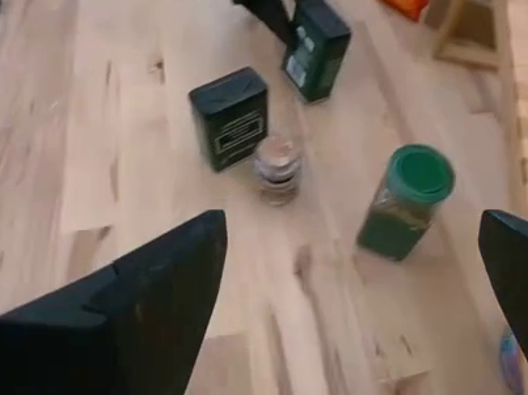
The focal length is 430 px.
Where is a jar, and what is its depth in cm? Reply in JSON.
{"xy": [417, 182], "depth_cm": 27.6}
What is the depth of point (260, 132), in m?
0.377
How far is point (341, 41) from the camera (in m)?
0.379
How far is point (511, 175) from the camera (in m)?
0.224
